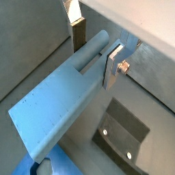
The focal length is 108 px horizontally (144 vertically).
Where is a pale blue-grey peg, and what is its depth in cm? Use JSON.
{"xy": [59, 102], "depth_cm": 11.5}
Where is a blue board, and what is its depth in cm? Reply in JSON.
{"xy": [65, 167], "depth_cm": 21.6}
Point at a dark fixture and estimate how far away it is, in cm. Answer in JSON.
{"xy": [124, 140], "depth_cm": 29.7}
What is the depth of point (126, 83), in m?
0.39
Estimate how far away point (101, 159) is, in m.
0.28
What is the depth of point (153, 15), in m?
0.06
